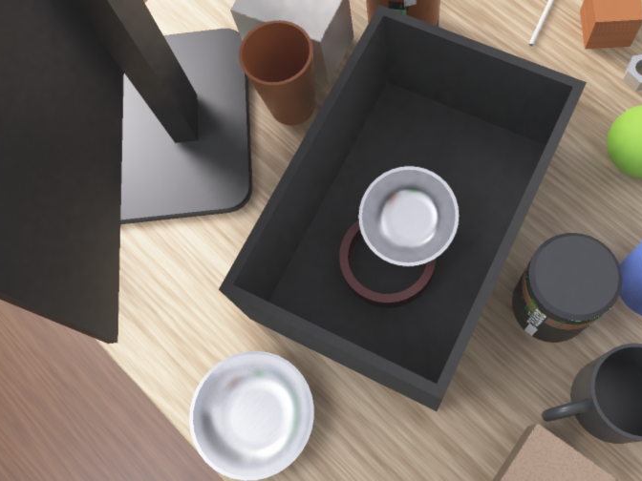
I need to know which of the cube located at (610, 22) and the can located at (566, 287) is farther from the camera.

the cube

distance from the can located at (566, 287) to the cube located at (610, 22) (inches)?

approx. 12 inches

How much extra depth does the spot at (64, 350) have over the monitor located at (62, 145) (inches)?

approx. 36 inches

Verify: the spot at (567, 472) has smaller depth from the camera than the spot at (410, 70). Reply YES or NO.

YES

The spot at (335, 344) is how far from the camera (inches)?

approx. 22 inches

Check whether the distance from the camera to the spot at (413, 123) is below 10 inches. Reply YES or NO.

NO

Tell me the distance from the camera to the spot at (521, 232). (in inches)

approx. 27 inches

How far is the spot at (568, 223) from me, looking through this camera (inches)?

approx. 27 inches

